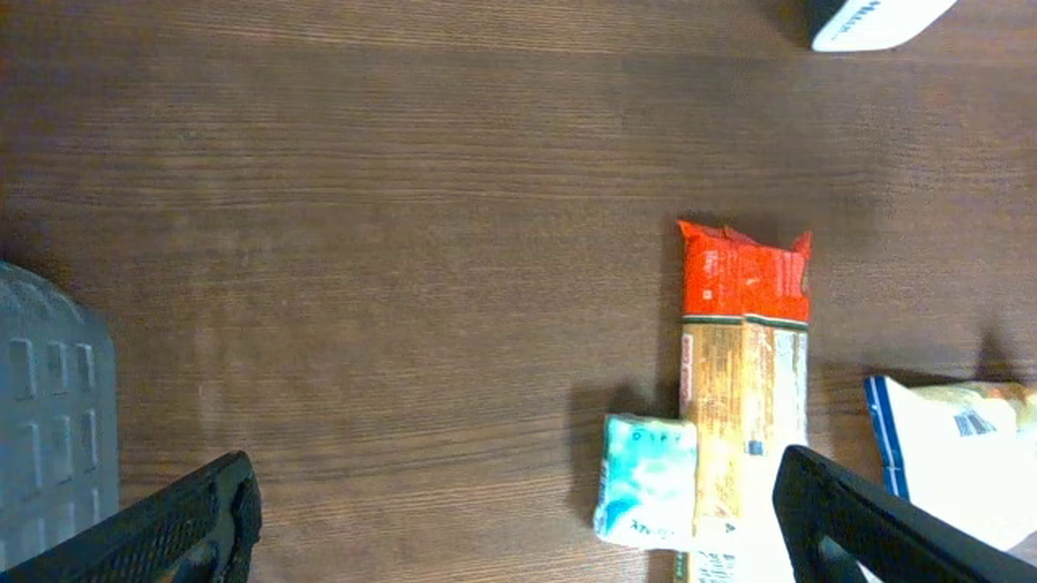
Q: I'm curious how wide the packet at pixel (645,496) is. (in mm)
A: About 53 mm.
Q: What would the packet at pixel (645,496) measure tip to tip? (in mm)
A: Maybe 76 mm.
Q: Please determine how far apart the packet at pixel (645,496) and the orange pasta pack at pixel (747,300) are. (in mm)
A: It comes to 136 mm.
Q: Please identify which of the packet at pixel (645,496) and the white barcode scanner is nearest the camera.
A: The packet, it seems.
